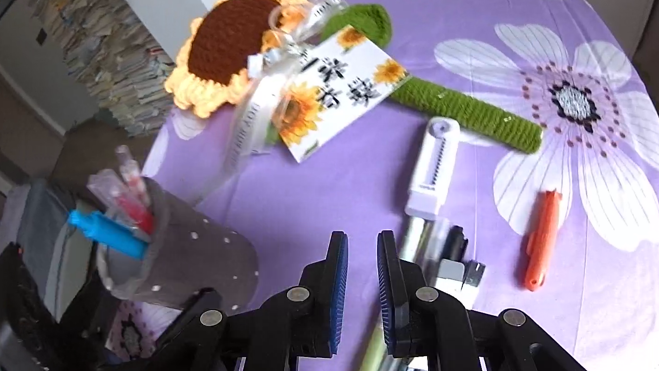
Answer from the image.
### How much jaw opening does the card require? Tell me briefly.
Best guess: 0.101 meters.

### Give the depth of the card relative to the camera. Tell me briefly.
0.222 meters, roughly.

